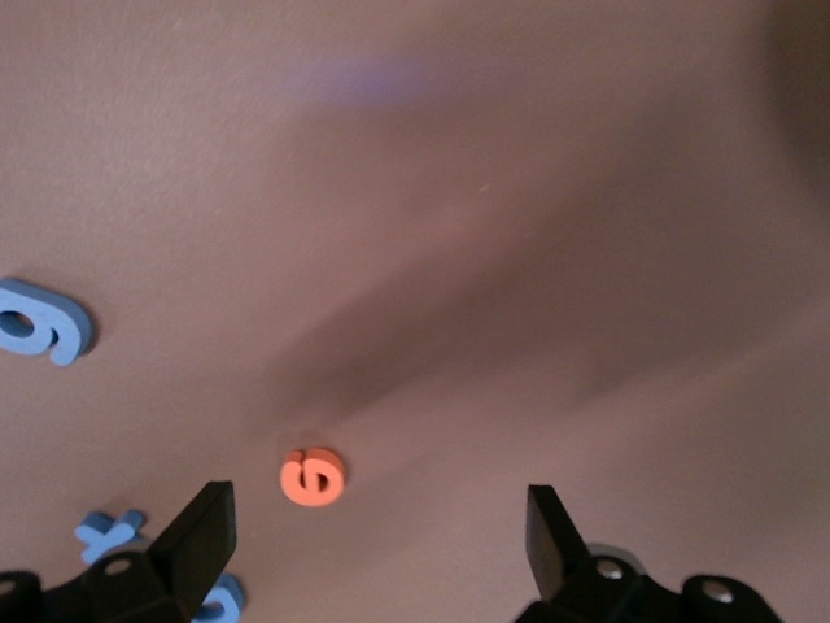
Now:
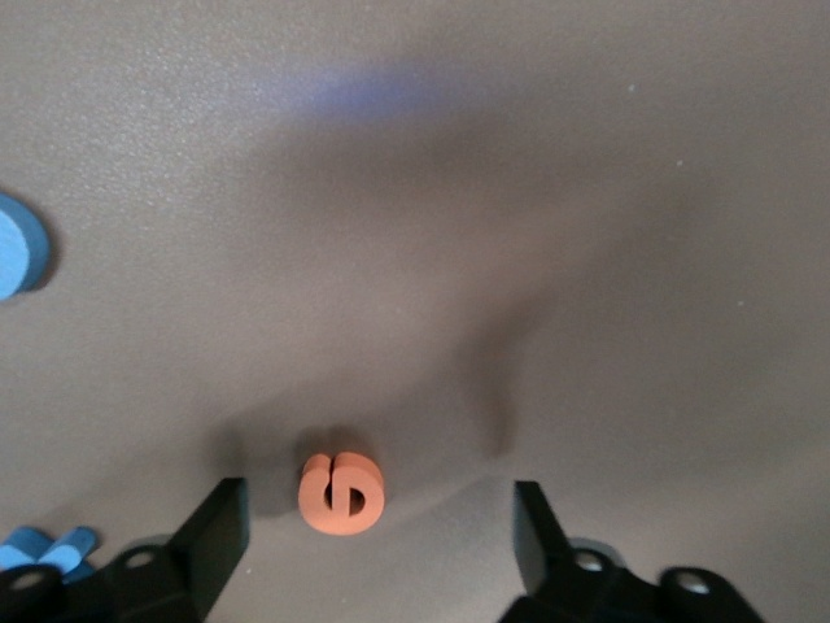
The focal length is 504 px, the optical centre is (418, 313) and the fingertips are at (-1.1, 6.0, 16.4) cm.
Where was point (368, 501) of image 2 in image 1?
[331, 482]
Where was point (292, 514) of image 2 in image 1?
[279, 492]
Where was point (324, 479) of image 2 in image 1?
[298, 468]
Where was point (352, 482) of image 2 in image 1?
[318, 469]
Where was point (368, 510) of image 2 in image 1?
[332, 488]
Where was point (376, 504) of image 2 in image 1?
[337, 483]
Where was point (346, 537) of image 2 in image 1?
[318, 507]
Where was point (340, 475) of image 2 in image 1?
[309, 465]
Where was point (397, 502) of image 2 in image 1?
[358, 476]
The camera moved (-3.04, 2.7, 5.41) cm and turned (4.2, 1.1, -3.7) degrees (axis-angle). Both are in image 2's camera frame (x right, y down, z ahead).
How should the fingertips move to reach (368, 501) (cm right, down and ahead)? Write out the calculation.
Same point in image 1: (331, 482)
Lens distortion: small
Corrected for the turn = (331, 482) rotated by (-4.2, -1.1, 3.7) degrees = (306, 518)
Shift in x = 306 − 368 = -62 px
Pixels from centre = 306 − 418 = -112 px
Depth = (focal length × move right − pixels from centre × move ahead) / shift = (504 × (-3.04) − (-112) × 5.41) / (-62) = (-1532.16 − (-605.92)) / (-62) = -926.24 / (-62) = 14.9 cm
Right of the camera = (x − centre x) × depth / focal length = (368 − 418) × 14.9 / 504 = -1.5 cm
Down from the camera = (y − centre y) × depth / focal length = (501 − 313) × 14.9 / 504 = 5.6 cm
From the fingertips = (right, down, depth) − fingertips = (-1.5, 5.6, 14.9) − (-1.1, 6.0, 16.4) = (-0.4, -0.4, -1.5) cm
Between the fingers? yes
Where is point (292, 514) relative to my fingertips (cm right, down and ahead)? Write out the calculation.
Same point in image 1: (279, 492)
Lens distortion: small
Corrected for the turn = (279, 492) rotated by (-4.2, -1.1, 3.7) degrees = (251, 526)
Shift in x = 251 − 292 = -41 px
Pixels from centre = 251 − 418 = -167 px
Depth = (focal length × move right − pixels from centre × move ahead) / shift = (504 × (-3.04) − (-167) × 5.41) / (-41) = (-1532.16 − (-903.47)) / (-41) = -628.69 / (-41) = 15.3 cm
Right of the camera = (x − centre x) × depth / focal length = (292 − 418) × 15.3 / 504 = -3.8 cm
Down from the camera = (y − centre y) × depth / focal length = (514 − 313) × 15.3 / 504 = 6.1 cm
From the fingertips = (right, down, depth) − fingertips = (-3.8, 6.1, 15.3) − (-1.1, 6.0, 16.4) = (-2.7, 0.1, -1.1) cm
Between the fingers? maybe
